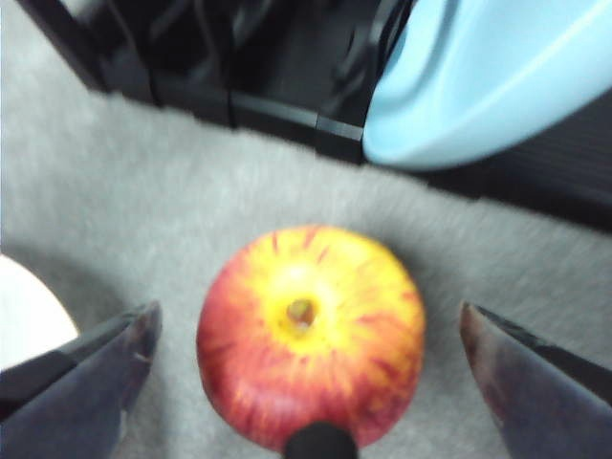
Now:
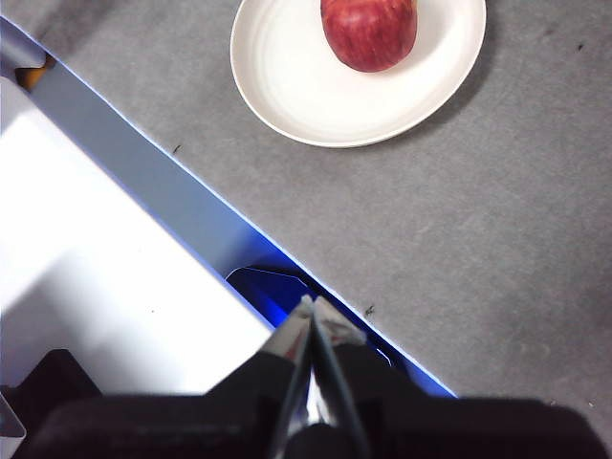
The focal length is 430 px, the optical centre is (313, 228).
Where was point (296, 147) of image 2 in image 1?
out of view
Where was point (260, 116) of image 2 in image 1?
out of view
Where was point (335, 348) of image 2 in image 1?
on the gripper
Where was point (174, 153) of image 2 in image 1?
out of view
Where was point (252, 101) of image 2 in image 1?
out of view
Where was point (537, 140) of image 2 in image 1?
out of view
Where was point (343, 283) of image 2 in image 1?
out of view
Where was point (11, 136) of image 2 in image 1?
out of view
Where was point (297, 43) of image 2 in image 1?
out of view
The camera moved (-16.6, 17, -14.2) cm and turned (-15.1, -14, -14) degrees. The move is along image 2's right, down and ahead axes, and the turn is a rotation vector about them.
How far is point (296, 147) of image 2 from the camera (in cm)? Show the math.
Same point in image 1: out of view, so can't triangulate
Depth ≈ 35.6 cm
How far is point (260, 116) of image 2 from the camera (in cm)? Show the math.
Same point in image 1: out of view, so can't triangulate
Depth ≈ 34.7 cm
